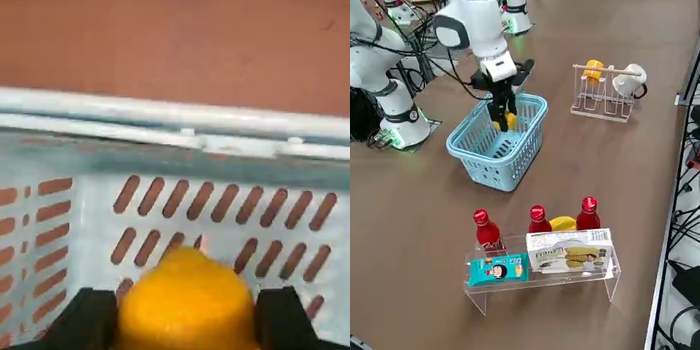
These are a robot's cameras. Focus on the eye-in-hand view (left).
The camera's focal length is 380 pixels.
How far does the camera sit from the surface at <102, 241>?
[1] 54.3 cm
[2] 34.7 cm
[2]
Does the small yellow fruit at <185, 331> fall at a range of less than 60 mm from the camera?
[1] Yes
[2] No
[2]
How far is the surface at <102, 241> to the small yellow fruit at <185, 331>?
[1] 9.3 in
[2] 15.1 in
[1]
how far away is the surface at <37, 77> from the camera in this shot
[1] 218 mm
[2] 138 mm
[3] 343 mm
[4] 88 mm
[3]
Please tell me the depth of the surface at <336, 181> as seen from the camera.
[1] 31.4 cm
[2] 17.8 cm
[1]
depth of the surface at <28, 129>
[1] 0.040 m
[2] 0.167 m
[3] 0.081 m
[2]
